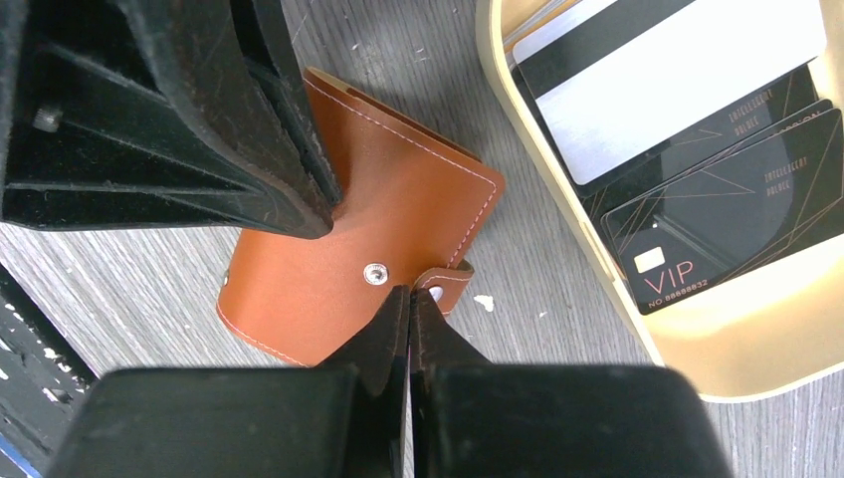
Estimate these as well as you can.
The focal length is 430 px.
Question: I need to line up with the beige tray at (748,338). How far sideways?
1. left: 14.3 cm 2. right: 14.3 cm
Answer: 2

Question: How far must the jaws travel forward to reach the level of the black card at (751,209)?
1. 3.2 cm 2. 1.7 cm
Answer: 1

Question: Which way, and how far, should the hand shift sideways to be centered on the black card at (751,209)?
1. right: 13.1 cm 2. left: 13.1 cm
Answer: 1

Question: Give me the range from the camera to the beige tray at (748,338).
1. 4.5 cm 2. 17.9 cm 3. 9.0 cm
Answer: 2

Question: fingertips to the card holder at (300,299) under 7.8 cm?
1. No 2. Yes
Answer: 2

